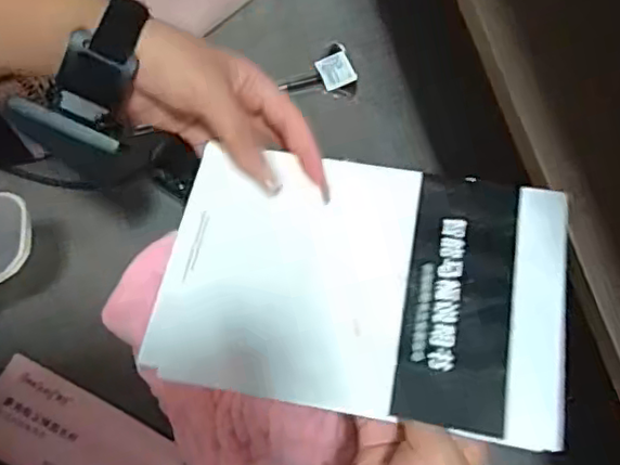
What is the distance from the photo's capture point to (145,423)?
0.53 metres

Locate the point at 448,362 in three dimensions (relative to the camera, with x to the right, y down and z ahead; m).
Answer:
(0.069, 0.065, 0.336)

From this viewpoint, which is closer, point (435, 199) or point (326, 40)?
point (435, 199)

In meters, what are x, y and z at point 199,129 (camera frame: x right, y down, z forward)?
(-0.068, -0.063, 0.405)

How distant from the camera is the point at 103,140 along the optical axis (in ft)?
1.24

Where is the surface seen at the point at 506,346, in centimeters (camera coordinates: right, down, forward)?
(9.9, 5.7, 33.9)

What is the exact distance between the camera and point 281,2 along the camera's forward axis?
2.070ft

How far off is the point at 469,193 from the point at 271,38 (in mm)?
317

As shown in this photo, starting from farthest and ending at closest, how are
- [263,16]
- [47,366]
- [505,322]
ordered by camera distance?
[263,16] > [47,366] > [505,322]

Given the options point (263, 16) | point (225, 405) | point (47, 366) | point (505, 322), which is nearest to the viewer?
point (505, 322)

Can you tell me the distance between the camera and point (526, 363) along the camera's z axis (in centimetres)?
33.4

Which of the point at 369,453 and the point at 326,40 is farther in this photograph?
the point at 326,40

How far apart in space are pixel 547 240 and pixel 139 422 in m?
0.34

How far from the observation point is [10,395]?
515 mm

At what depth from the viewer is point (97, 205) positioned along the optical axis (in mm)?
567

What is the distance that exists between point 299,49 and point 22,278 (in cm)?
31.9

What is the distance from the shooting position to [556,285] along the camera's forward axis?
0.35 metres

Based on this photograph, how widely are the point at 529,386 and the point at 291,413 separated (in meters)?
0.18

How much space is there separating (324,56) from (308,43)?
0.069 feet

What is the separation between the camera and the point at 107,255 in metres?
0.56

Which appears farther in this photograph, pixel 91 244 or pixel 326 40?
pixel 326 40

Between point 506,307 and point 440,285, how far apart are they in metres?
0.04

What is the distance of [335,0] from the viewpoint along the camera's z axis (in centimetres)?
63.8
